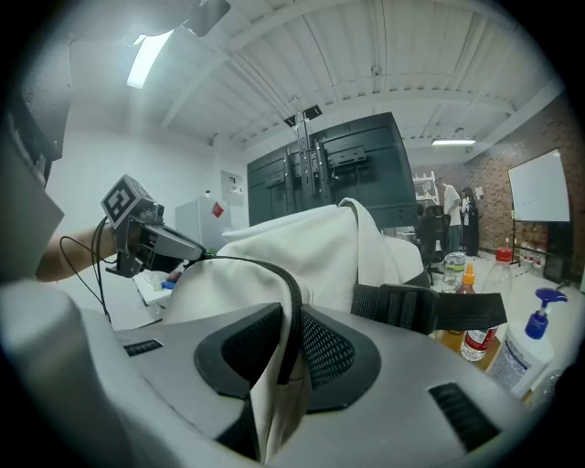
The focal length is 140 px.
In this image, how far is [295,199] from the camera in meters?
0.792

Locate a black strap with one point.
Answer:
[430, 309]

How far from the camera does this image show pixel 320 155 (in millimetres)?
670

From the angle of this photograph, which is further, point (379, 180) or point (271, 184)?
point (271, 184)

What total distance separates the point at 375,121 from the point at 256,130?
234.3 cm

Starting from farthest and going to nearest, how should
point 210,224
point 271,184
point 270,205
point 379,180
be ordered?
point 210,224, point 270,205, point 271,184, point 379,180

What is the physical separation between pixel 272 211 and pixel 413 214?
887 millimetres

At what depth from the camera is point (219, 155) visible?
2080 millimetres

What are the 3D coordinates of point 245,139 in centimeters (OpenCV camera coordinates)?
(-95.7, -192.6, 240.9)

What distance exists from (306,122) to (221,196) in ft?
6.044

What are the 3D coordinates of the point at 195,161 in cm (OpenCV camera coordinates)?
(-157.9, -117.9, 181.6)

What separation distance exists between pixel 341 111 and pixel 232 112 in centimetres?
171.2

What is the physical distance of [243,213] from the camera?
2.454 metres

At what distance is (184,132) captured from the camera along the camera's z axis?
161.4cm

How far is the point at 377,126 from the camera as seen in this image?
616mm

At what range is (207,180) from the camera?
2007 millimetres

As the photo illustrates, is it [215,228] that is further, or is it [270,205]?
[215,228]

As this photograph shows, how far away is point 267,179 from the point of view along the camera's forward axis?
0.944m
